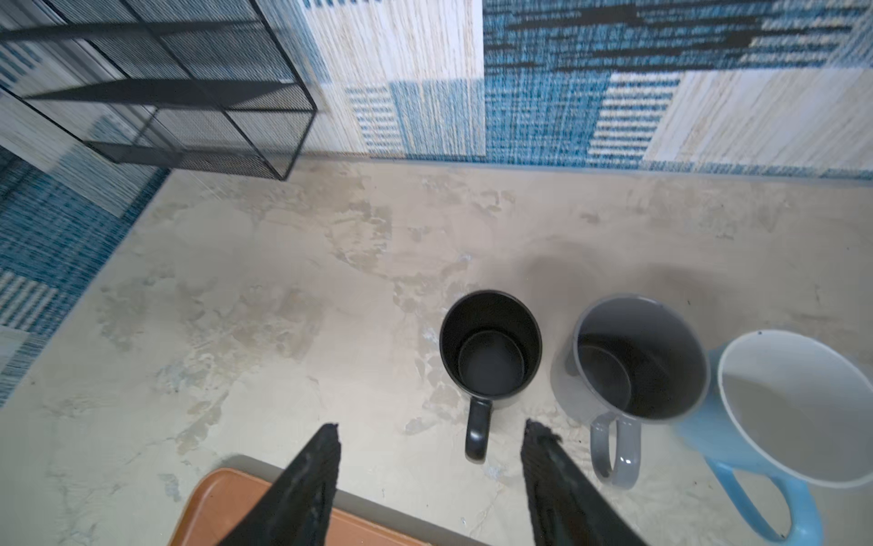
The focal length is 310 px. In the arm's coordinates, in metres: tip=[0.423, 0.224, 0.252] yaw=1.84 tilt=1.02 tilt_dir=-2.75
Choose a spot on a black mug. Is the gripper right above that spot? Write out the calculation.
Black mug: pixel (491, 349)
Going straight down, the gripper lands at: (469, 456)
Gap right in the picture ~ 0.025 m
Gap up in the picture ~ 0.096 m
Picture right, in the arm's axes = (cos(yaw), sin(yaw)) = (cos(1.84), sin(1.84)) = (-0.266, 0.964)
Picture up, in the arm's axes = (-sin(yaw), cos(yaw)) = (-0.964, -0.266)
Move = gap right * picture right + gap up * picture up = 0.025 * (-0.266, 0.964) + 0.096 * (-0.964, -0.266) = (-0.099, -0.001) m
New position = tip + move = (0.423, 0.224) + (-0.099, -0.001) = (0.324, 0.223) m
Distance to move = sqrt((-0.099)**2 + (-0.001)**2) = 0.099 m
Lined up (within 0.02 m)? 0.099 >= 0.02, so no
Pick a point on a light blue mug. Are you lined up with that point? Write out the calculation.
Light blue mug: pixel (794, 406)
Going straight down, the gripper lands at: (469, 456)
Gap right in the picture ~ 0.237 m
Gap up in the picture ~ 0.028 m
Picture right, in the arm's axes = (cos(yaw), sin(yaw)) = (cos(1.84), sin(1.84)) = (-0.266, 0.964)
Picture up, in the arm's axes = (-sin(yaw), cos(yaw)) = (-0.964, -0.266)
Move = gap right * picture right + gap up * picture up = 0.237 * (-0.266, 0.964) + 0.028 * (-0.964, -0.266) = (-0.090, 0.221) m
New position = tip + move = (0.423, 0.224) + (-0.090, 0.221) = (0.333, 0.445) m
Distance to move = sqrt((-0.090)**2 + 0.221**2) = 0.239 m
Lined up (within 0.02 m)? 0.239 >= 0.02, so no
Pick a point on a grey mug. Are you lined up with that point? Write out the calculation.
Grey mug: pixel (638, 360)
Going straight down, the gripper lands at: (469, 456)
Gap right in the picture ~ 0.153 m
Gap up in the picture ~ 0.070 m
Picture right, in the arm's axes = (cos(yaw), sin(yaw)) = (cos(1.84), sin(1.84)) = (-0.266, 0.964)
Picture up, in the arm's axes = (-sin(yaw), cos(yaw)) = (-0.964, -0.266)
Move = gap right * picture right + gap up * picture up = 0.153 * (-0.266, 0.964) + 0.070 * (-0.964, -0.266) = (-0.108, 0.129) m
New position = tip + move = (0.423, 0.224) + (-0.108, 0.129) = (0.315, 0.353) m
Distance to move = sqrt((-0.108)**2 + 0.129**2) = 0.168 m
Lined up (within 0.02 m)? 0.168 >= 0.02, so no
